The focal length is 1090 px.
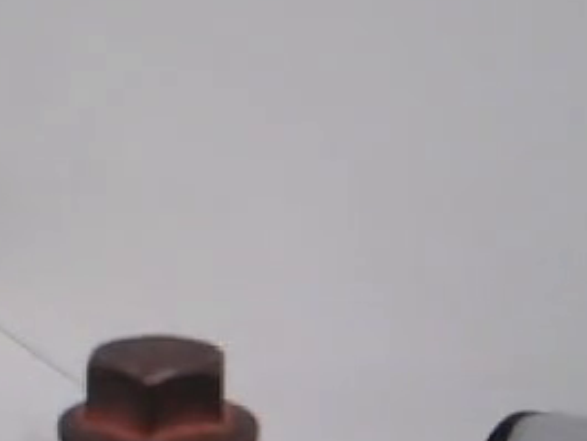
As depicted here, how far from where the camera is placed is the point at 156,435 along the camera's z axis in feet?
0.325

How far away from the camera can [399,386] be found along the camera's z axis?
68.1 cm

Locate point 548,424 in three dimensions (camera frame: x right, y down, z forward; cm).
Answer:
(5.1, 4.2, 23.0)

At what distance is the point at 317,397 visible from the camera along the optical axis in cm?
70.0

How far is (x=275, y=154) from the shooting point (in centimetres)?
68.9

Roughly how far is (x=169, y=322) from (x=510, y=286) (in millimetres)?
221

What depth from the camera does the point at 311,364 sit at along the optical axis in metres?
0.699

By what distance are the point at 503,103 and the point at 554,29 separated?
4.6 cm

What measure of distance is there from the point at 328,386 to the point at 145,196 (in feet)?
0.568

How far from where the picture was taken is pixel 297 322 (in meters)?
0.698

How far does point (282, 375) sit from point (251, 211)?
10.8cm

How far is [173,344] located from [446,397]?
1.911ft

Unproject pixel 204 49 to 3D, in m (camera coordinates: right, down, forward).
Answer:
(-0.056, -0.108, 0.697)

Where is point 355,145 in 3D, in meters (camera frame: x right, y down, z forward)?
(0.036, -0.045, 0.672)

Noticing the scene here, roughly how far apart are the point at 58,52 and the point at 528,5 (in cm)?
30.1

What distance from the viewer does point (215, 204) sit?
2.319 ft

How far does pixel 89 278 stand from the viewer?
74.5 cm

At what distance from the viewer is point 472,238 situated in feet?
2.152
